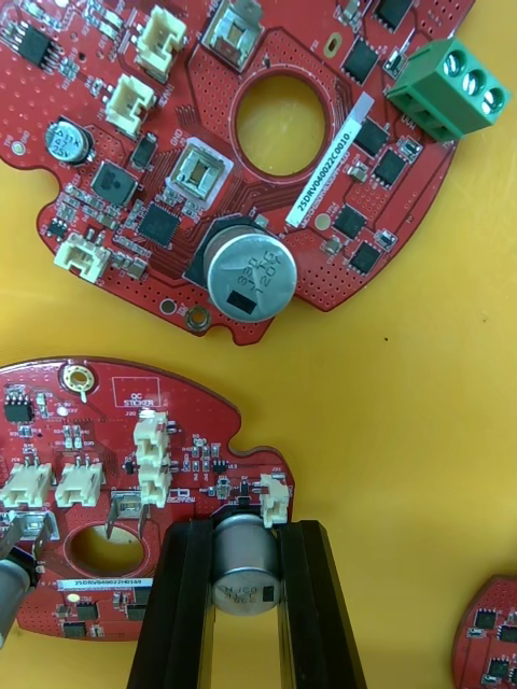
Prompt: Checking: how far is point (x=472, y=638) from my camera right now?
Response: It's roughly 12.7 cm from the lens.

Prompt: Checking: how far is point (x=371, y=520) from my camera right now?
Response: It's roughly 11.7 cm from the lens.

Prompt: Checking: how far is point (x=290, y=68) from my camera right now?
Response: It's roughly 7.9 cm from the lens.

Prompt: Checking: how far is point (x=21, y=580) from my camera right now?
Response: It's roughly 10.0 cm from the lens.

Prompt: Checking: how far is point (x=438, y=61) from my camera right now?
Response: It's roughly 7.1 cm from the lens.

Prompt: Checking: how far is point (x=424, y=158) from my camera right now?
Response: It's roughly 8.9 cm from the lens.

